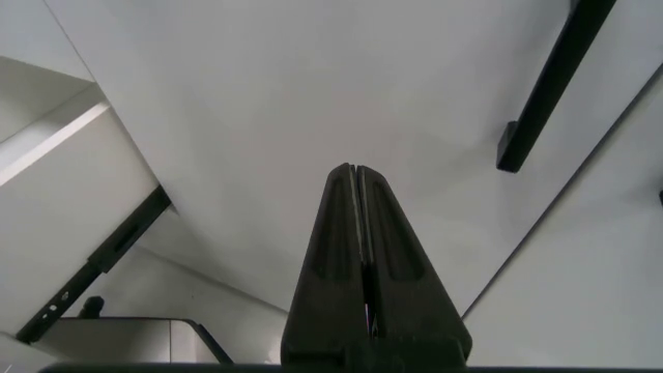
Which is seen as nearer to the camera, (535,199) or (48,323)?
(535,199)

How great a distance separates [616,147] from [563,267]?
10.6cm

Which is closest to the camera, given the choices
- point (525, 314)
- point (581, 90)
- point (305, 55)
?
point (581, 90)

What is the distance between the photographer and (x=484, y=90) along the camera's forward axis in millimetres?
166

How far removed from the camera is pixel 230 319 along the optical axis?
2.184 ft

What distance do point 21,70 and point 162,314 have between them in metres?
0.483

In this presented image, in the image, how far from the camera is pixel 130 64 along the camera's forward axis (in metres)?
0.274

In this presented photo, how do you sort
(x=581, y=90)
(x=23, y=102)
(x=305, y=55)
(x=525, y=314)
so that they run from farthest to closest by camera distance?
(x=23, y=102), (x=525, y=314), (x=305, y=55), (x=581, y=90)

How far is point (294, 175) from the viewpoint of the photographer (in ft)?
0.963

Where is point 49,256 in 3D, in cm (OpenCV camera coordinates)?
(-29.2, 7.6, 35.1)

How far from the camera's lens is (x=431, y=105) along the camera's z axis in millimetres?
184

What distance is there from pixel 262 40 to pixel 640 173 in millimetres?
207

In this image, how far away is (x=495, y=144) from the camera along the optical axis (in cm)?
18.4

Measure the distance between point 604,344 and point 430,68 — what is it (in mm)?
274

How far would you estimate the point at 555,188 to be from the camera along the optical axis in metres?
0.186

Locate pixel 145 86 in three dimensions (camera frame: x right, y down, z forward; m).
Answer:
(-0.157, -0.082, 0.287)

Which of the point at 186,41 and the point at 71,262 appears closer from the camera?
the point at 186,41

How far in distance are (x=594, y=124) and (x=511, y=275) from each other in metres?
0.144

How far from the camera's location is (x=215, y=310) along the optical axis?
2.222 ft

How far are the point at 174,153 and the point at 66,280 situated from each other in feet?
0.617

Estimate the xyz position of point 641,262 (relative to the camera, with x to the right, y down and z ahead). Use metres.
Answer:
(0.183, 0.047, 0.198)

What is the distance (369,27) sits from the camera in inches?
6.59

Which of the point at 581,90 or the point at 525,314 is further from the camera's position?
the point at 525,314
